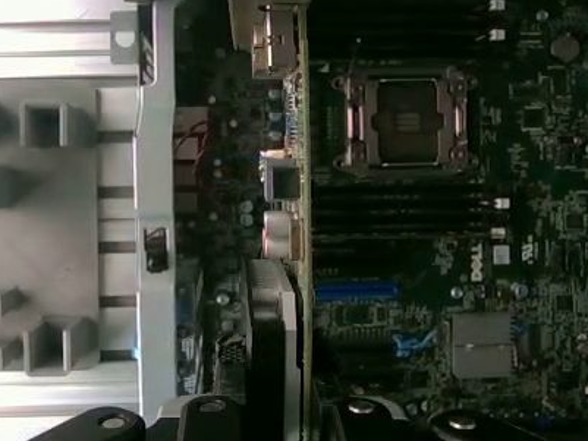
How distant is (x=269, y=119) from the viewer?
39.7cm

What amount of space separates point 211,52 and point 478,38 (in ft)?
0.609

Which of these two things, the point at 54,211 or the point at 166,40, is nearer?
the point at 166,40

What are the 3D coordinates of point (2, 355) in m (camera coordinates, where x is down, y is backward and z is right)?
(0.092, -0.383, -0.199)

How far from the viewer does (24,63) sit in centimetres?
39.7

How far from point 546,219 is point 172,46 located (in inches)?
11.75

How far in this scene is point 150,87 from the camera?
259mm

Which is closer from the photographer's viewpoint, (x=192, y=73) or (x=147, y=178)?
(x=147, y=178)

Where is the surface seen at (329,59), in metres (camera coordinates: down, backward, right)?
(-0.112, -0.399, 0.024)

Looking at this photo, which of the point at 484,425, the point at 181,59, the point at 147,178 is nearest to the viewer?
the point at 484,425

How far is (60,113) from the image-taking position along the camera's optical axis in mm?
363

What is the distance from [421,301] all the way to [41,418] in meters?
0.288

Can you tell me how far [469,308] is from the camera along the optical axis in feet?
1.390

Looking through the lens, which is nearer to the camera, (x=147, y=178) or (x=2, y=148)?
(x=147, y=178)

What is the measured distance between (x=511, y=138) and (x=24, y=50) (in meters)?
0.354

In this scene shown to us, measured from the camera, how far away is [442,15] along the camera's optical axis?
40.2 centimetres

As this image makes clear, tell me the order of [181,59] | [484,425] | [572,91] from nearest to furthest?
[484,425]
[181,59]
[572,91]

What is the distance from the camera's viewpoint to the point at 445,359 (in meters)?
0.424

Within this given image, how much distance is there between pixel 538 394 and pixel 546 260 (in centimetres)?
9.7

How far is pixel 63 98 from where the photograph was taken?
398mm

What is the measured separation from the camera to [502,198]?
0.403 meters

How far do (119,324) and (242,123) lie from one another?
172 millimetres

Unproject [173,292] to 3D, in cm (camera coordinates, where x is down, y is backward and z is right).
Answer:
(3.1, -25.2, -5.3)
